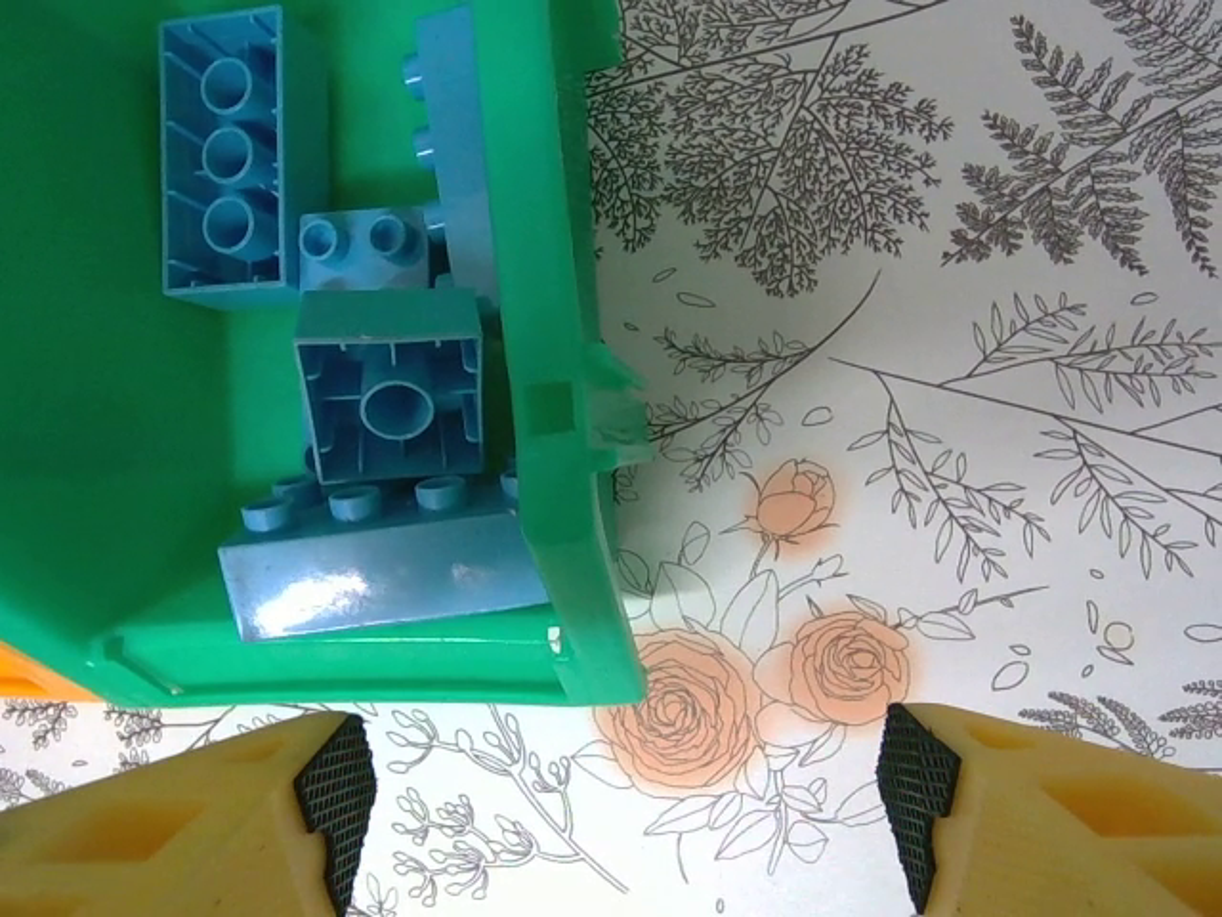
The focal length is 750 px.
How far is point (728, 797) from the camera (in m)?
0.174
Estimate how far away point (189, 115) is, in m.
0.172
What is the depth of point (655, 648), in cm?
17.7
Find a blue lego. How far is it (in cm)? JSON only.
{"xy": [243, 75], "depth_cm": 17.0}
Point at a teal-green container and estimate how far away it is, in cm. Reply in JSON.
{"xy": [149, 409], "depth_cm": 16.5}
